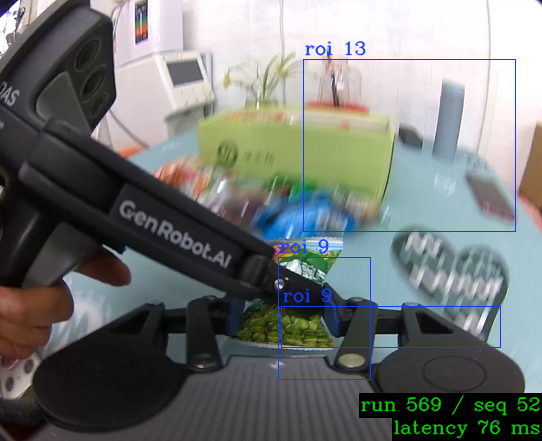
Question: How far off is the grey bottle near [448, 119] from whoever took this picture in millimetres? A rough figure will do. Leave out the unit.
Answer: 435

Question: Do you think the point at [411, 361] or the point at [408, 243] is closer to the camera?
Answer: point at [411, 361]

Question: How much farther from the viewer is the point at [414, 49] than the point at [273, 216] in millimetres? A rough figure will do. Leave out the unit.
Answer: 264

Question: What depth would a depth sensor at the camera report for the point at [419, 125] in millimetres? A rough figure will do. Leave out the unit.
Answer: 649

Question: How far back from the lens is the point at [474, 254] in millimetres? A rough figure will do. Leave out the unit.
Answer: 223

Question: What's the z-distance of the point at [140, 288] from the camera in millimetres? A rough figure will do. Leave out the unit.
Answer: 201

